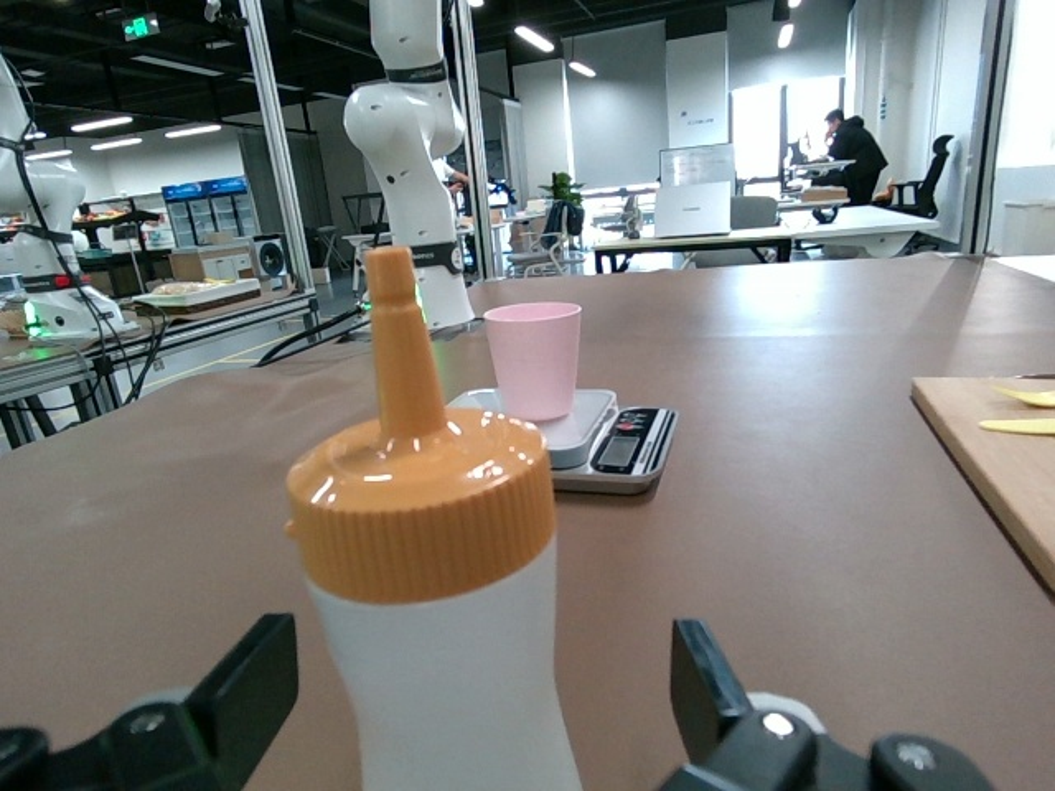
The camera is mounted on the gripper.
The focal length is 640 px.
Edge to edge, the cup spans sixty-five millimetres.
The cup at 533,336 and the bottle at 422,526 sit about three hundred seventy-three millimetres from each other.
